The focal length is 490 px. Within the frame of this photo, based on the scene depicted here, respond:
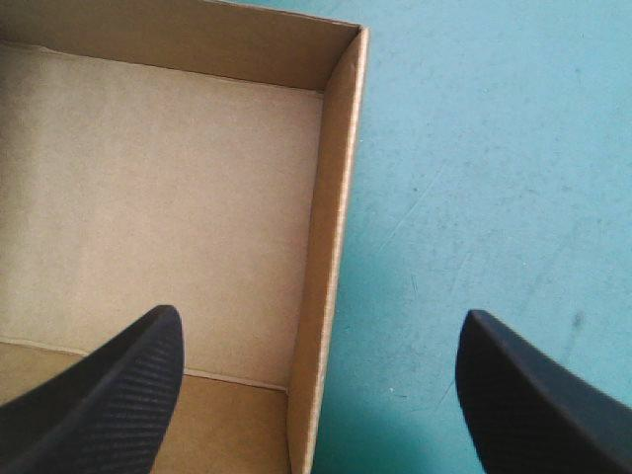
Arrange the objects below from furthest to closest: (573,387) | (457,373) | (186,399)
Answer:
1. (186,399)
2. (457,373)
3. (573,387)

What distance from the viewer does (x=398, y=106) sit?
11.49 inches

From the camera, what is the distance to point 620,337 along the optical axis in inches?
11.13

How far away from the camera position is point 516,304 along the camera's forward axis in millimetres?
285

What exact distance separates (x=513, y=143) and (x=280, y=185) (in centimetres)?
13.9

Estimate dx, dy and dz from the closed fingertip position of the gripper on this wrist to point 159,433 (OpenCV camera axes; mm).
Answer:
(-35, 16, -14)

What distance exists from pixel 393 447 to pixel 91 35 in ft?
0.920

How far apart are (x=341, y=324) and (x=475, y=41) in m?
0.185

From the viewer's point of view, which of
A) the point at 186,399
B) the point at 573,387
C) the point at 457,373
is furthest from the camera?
the point at 186,399

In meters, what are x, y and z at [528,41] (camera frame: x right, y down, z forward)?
(0.127, -0.102, 0.291)

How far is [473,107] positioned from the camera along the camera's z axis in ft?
0.953

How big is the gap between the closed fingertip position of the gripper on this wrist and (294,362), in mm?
155

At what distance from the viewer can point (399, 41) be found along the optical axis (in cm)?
29.3

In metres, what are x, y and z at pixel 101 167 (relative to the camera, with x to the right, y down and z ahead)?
(-0.127, -0.028, 0.292)

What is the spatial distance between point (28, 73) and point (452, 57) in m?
0.254

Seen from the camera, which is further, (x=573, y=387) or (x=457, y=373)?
(x=457, y=373)

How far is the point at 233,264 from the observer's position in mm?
289

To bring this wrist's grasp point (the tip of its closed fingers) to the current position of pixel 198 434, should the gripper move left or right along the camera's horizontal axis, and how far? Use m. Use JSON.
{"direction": "left", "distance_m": 0.054}

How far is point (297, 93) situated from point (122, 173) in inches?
4.51

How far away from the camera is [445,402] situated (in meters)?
0.283

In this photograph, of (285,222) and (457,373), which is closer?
(457,373)

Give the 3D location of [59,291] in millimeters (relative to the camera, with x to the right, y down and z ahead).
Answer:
(-148, 45, 287)

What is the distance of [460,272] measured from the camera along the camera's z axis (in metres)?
0.287

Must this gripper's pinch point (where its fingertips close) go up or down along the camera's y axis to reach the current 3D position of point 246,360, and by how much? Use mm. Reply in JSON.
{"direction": "down", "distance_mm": 54}

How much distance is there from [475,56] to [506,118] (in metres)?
0.041

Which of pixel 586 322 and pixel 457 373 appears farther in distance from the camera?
pixel 586 322

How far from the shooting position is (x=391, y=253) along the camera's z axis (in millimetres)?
288
